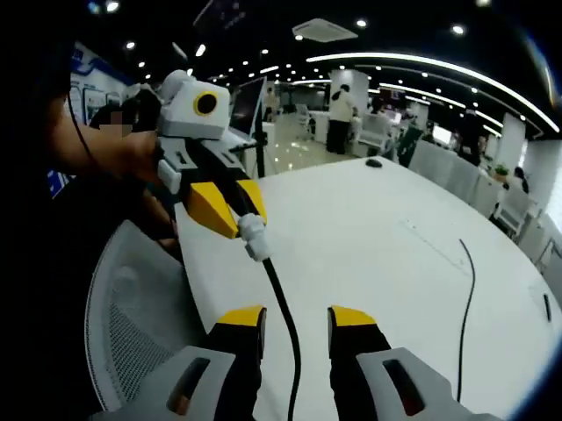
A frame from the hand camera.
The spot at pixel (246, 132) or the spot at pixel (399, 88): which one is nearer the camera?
The spot at pixel (246, 132)
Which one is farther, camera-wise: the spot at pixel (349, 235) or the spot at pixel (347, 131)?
The spot at pixel (347, 131)
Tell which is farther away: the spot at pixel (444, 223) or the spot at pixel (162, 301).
The spot at pixel (444, 223)
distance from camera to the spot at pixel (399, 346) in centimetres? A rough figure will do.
~22 cm
